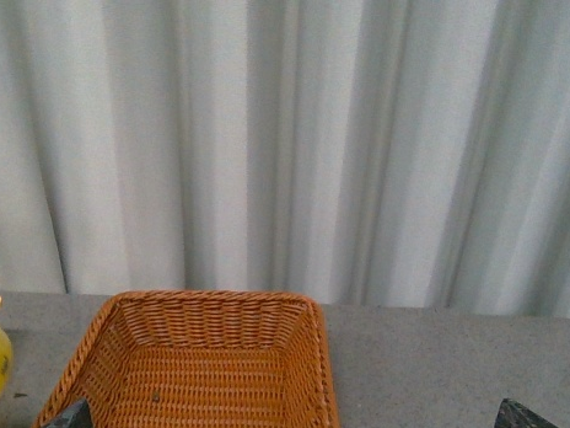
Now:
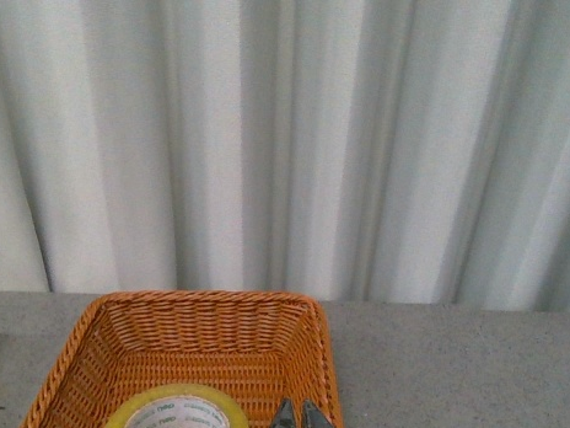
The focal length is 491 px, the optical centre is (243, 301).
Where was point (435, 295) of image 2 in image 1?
[428, 300]
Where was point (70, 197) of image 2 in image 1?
[88, 204]
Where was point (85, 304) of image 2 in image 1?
[99, 303]
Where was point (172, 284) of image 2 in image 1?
[181, 285]
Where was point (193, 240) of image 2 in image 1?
[201, 245]
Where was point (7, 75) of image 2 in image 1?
[34, 92]
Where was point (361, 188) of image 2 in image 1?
[358, 198]
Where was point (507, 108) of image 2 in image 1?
[493, 126]
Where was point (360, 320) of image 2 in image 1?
[357, 321]
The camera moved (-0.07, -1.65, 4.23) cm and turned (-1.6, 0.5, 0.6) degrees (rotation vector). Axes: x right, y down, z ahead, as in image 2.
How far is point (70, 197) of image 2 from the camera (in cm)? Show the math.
Match in image 1: (88, 204)
Lens distortion: small
Without the rotation = (88, 204) rotated by (1.6, -0.5, -0.6) degrees = (81, 191)
Parallax in x = 81 - 70 = 11 px
Pixels from centre = 81 - 243 = -162 px
Depth = (focal length * move right - pixels from centre * move ahead) / parallax = (491 * (-0.07) - (-162) * 4.23) / 11 = (-34.37 - (-685.26)) / 11 = 650.89 / 11 = 59.2 cm
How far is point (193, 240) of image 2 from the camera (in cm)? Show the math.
Match in image 1: (201, 245)
Lens distortion: small
Without the rotation = (201, 245) rotated by (1.6, -0.5, -0.6) degrees = (196, 231)
Parallax in y = 231 - 240 = -9 px, too small to triangulate
Depth by eye: about 63.3 cm
